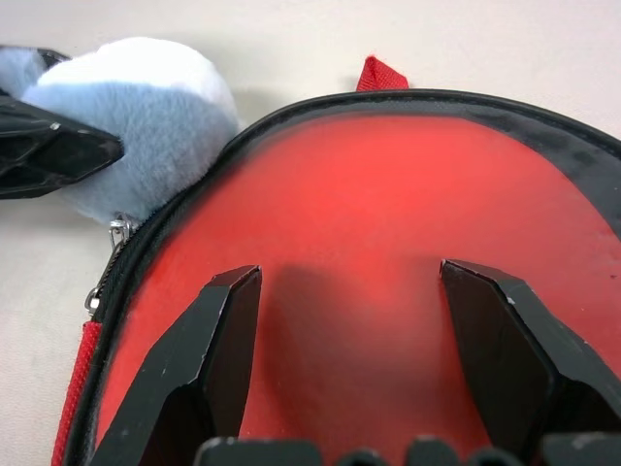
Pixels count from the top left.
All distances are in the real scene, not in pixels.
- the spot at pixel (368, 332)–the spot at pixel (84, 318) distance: 4 inches
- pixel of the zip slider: (117, 230)
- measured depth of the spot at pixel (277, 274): 5 inches
